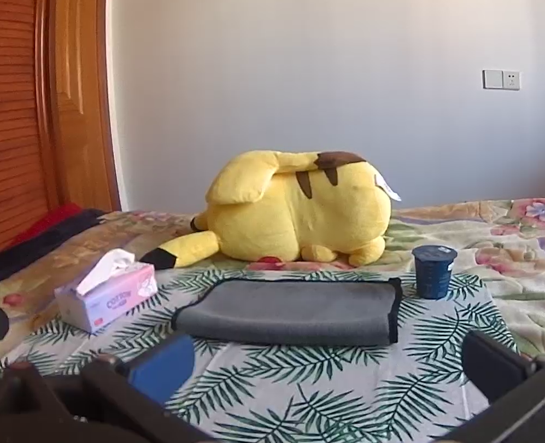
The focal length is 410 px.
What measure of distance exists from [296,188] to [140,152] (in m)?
1.450

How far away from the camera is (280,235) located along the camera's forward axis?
0.781m

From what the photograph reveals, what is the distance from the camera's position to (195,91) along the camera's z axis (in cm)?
183.7

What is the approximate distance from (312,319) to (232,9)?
163.6 centimetres

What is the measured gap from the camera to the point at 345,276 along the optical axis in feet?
2.141

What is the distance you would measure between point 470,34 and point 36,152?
1.645 meters

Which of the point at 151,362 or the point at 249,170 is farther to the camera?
the point at 249,170

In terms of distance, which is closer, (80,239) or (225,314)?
(225,314)

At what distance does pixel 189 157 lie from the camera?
6.351 ft

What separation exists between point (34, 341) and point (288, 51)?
153.5 centimetres

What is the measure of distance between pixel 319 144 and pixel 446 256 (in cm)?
126.7

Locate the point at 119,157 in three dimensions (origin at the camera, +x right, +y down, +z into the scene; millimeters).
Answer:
(-821, -342, 2035)

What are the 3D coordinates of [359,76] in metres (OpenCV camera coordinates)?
(0.356, -0.618, 1.616)

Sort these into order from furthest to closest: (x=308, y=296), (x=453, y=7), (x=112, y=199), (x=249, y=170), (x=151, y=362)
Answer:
(x=112, y=199) → (x=453, y=7) → (x=249, y=170) → (x=308, y=296) → (x=151, y=362)

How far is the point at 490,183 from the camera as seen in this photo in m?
1.566

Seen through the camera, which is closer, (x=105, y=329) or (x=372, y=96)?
(x=105, y=329)

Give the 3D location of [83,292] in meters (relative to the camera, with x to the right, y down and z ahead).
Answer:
(-0.267, 0.095, 0.517)

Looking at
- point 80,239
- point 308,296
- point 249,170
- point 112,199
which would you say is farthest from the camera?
point 112,199

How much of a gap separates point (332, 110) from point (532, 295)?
130.3 centimetres

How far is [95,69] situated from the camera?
1.828 metres

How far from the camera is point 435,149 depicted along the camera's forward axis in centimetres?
160.3

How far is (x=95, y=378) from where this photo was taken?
3.13 inches

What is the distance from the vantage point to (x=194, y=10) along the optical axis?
5.690ft
